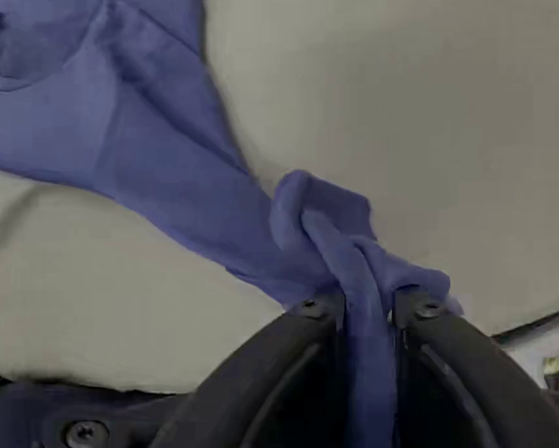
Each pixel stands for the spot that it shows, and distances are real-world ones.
### If I drew a straight line from the spot at 363,22 to the spot at 322,42, how long would it be? No need to be exact.
Going straight from the spot at 363,22 to the spot at 322,42 covers 3 centimeters.

### If you stretched a string from the spot at 477,5 straight to the spot at 395,1, how long would it be? No need to be exact.
The direct distance between the spot at 477,5 and the spot at 395,1 works out to 6 centimeters.

### I want to know how far the spot at 329,27 is from the spot at 548,33. No need to be exact.
Measured in 3D, the distance from the spot at 329,27 to the spot at 548,33 is 16 centimeters.

### What's the camera depth reading for the spot at 477,5? No need to be exact.
The distance between the lens and the spot at 477,5 is 20 centimeters.

### Depth reading at the spot at 322,42? No need to be exact.
The distance from the camera to the spot at 322,42 comes out to 23 centimeters.

